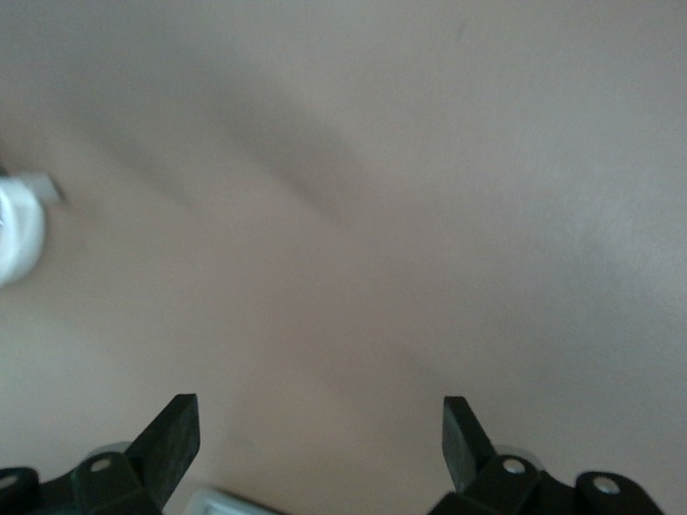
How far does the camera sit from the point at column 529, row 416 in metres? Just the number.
0.339
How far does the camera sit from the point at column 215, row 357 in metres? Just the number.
0.358
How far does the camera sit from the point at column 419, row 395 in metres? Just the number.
0.345
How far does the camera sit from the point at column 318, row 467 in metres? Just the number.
0.395
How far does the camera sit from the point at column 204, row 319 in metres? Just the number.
0.343
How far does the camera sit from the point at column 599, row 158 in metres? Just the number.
0.255
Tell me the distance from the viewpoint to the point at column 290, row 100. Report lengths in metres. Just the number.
0.266
